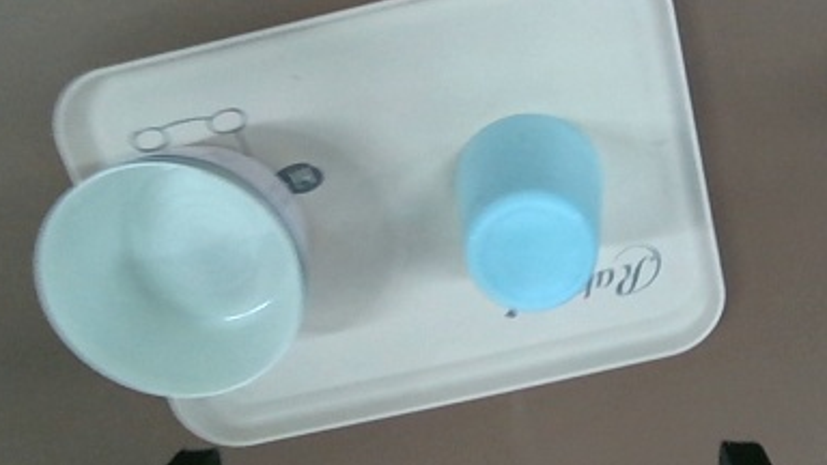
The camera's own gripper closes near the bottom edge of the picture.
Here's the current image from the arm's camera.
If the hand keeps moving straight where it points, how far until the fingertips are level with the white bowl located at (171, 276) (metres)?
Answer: 0.253
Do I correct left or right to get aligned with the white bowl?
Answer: left
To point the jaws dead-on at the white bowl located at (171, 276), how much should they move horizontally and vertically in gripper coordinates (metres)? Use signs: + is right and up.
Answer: [-0.170, -0.027]
